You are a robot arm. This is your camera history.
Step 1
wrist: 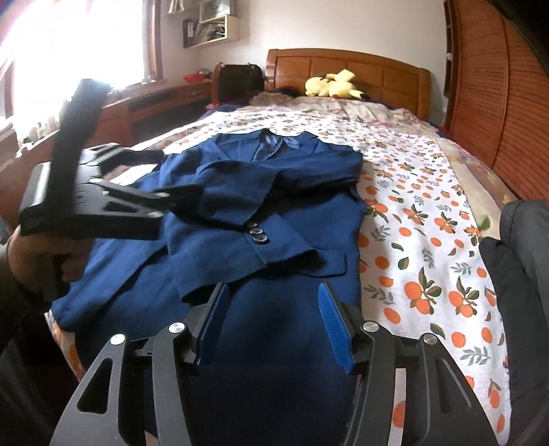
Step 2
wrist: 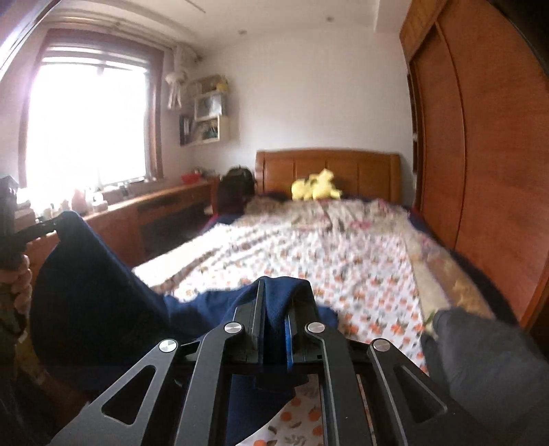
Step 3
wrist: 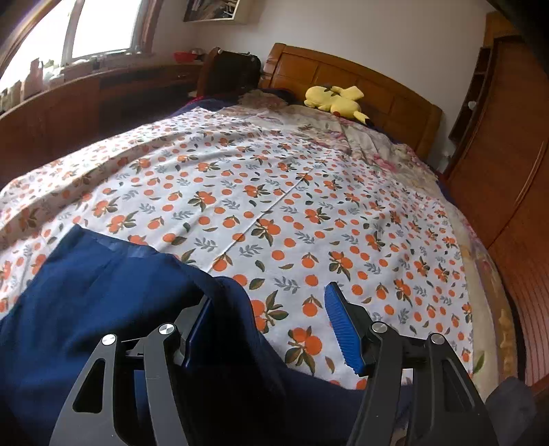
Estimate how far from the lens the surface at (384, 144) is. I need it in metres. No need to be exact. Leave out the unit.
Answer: 1.09
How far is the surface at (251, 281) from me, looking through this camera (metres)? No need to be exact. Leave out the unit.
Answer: 0.28
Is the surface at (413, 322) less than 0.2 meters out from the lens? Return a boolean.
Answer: False
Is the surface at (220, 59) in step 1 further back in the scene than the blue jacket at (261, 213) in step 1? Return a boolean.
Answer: True
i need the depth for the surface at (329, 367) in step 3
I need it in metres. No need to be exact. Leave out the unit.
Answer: 0.21
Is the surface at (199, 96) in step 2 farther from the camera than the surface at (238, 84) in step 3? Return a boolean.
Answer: True
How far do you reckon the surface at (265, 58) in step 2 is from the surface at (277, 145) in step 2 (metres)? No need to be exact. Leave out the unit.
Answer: 1.11
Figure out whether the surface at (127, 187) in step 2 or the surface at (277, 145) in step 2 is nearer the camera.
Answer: surface at (127, 187) in step 2
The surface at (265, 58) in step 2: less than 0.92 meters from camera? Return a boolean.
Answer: False
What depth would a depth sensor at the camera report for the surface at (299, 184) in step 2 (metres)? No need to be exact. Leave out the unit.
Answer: 1.88
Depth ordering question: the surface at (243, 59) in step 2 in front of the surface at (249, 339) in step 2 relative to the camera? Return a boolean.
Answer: False
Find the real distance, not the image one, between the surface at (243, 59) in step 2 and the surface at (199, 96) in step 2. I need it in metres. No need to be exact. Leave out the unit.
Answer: 0.69
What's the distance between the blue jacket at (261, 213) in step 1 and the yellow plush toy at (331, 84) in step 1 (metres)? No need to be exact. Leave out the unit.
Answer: 1.58
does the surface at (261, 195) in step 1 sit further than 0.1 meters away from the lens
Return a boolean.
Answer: True
